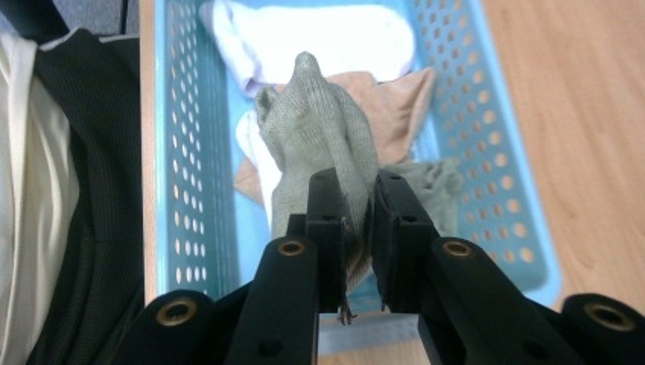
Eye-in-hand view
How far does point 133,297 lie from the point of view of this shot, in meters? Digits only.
0.262
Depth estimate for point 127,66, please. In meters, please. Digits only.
0.309
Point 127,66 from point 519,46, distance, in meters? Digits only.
0.380
